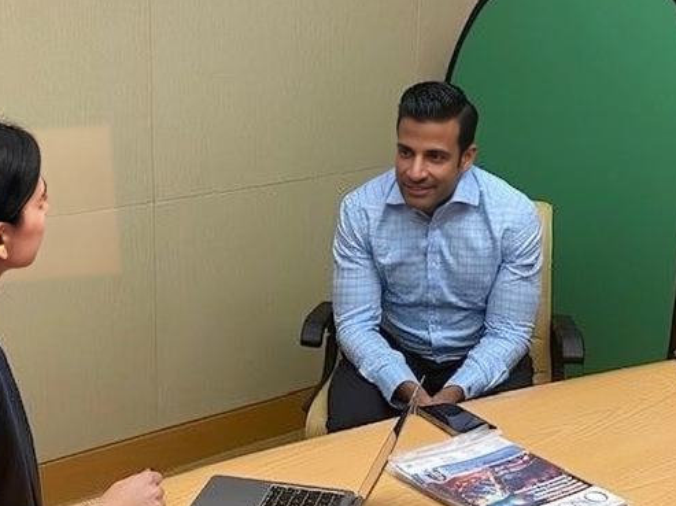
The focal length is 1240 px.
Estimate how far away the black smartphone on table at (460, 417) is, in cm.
210.7
